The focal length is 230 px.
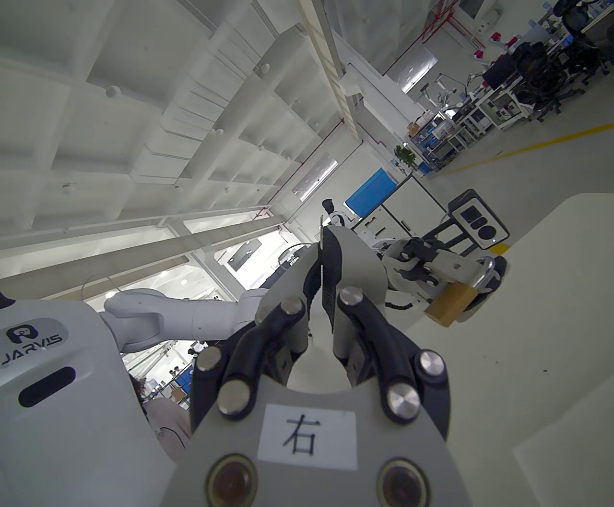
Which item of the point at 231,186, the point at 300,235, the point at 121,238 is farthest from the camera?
the point at 300,235

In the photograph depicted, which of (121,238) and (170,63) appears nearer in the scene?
(170,63)

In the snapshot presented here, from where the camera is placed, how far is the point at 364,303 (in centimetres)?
8.4

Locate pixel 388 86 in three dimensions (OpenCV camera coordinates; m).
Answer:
(1.467, -2.846, 4.136)

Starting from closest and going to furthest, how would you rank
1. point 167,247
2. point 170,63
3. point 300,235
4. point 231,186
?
point 170,63, point 167,247, point 231,186, point 300,235

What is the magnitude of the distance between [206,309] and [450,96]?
6.376m

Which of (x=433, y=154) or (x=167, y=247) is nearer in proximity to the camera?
(x=167, y=247)

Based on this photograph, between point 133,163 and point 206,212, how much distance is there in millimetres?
1963

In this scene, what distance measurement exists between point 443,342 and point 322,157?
615.0cm

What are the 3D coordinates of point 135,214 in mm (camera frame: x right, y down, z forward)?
(-2765, -433, 3564)

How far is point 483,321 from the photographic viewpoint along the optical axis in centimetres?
39.0

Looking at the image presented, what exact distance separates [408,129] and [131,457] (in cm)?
556.1

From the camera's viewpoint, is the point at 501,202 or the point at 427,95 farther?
the point at 427,95

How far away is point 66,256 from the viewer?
9.834 feet

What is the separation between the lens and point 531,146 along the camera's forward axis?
8.724 ft

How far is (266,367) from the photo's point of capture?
72 mm

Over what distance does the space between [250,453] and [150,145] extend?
3.650 m

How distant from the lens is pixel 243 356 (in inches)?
2.69

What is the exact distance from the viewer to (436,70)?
16.174 feet

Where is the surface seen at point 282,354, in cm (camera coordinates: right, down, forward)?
(-0.9, 4.0, 8.1)

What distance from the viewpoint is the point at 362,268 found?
3.95 inches

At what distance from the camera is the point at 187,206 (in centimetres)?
435.3

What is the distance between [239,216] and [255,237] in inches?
26.63
